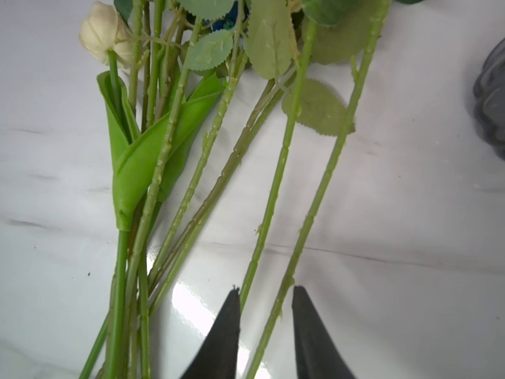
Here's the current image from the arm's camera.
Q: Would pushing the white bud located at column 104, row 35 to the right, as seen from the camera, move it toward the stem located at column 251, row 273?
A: Yes
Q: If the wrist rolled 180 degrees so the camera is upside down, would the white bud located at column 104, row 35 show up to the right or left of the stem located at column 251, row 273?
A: Right
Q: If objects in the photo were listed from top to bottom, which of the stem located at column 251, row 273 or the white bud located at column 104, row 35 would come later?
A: The stem
